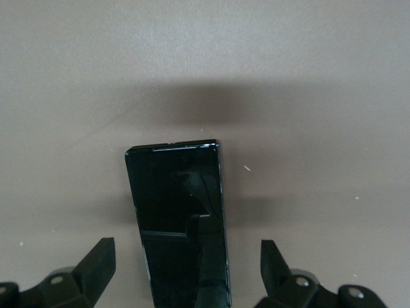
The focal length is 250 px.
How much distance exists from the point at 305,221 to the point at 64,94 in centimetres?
21.6

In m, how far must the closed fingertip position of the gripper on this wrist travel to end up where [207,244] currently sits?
0.045

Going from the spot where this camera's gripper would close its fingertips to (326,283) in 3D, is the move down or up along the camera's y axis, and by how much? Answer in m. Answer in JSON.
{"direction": "down", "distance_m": 0.059}

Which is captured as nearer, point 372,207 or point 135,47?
point 135,47

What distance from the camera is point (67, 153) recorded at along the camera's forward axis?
0.196 metres

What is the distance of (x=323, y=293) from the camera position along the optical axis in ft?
0.339

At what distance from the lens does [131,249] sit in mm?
223

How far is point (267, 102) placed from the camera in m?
0.181

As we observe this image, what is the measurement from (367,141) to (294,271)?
0.126m

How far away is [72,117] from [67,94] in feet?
0.055

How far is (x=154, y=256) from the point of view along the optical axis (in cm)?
21.2

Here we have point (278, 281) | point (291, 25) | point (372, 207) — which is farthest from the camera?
point (372, 207)

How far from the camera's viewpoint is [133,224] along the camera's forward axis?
21.5 centimetres

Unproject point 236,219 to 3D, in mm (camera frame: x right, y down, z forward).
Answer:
(25, 55, 211)

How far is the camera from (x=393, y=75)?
0.174 m

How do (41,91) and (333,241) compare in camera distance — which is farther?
(333,241)

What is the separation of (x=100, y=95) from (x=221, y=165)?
0.105 meters

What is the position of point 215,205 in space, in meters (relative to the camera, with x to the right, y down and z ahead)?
(0.006, 0.039, 0.194)

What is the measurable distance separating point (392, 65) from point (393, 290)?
0.202m

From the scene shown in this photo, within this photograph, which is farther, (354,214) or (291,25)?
(354,214)

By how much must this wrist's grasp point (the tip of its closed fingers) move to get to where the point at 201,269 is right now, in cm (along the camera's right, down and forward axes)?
(0.6, 3.9, 4.9)

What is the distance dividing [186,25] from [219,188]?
0.118 m

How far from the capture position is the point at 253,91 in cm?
17.9

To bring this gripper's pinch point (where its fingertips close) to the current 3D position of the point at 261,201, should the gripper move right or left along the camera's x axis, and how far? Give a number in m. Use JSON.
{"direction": "right", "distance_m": 0.056}

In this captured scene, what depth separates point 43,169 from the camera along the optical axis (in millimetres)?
201

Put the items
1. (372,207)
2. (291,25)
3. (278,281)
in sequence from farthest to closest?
(372,207) > (291,25) > (278,281)

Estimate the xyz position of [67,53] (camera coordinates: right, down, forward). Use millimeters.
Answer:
(-99, -71, 174)
